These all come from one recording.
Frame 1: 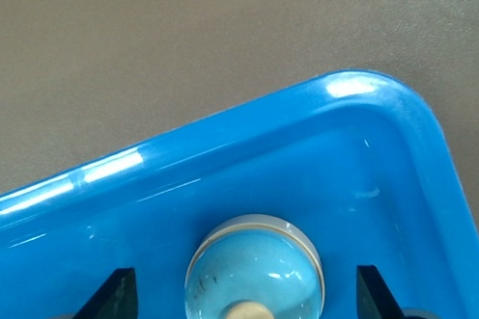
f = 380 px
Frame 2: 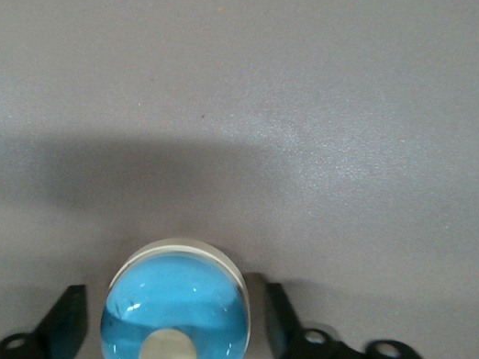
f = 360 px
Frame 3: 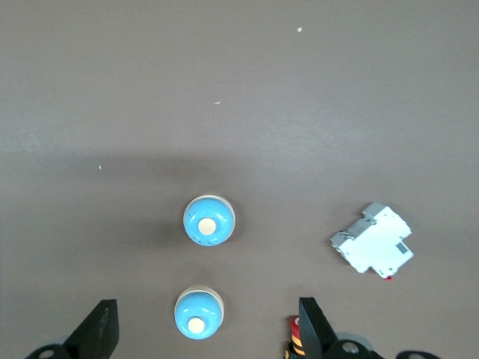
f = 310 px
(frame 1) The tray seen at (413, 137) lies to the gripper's right.
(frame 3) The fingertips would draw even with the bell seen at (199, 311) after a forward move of 0.194m.
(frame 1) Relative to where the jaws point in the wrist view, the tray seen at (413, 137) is 0.062m up.
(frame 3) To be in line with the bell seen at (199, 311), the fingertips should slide 0.023m to the left.
